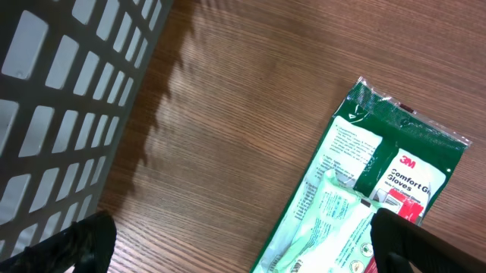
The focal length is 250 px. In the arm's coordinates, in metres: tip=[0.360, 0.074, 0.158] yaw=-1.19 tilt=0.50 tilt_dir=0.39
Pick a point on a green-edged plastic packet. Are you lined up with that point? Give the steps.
Green-edged plastic packet: pixel (392, 152)
Spot straight below the gripper: (243, 174)
Error right in the picture ≈ 0.153 m
Error up in the picture ≈ 0.027 m
Picture right, in the arm's axes = (cos(yaw), sin(yaw)) = (cos(-1.19), sin(-1.19)) = (0.372, -0.928)
Picture up, in the arm's axes = (-sin(yaw), cos(yaw)) = (0.928, 0.372)
Move = error right · picture right + error up · picture up = 0.153 · (0.372, -0.928) + 0.027 · (0.928, 0.372) = (0.082, -0.132) m
New position = tip + move = (0.360, 0.074) + (0.082, -0.132) = (0.442, -0.058) m
Distance to move = √(0.082² + (-0.132)²) = 0.155 m
Lined up (within 0.02 m)? 0.155 ≥ 0.02, so no
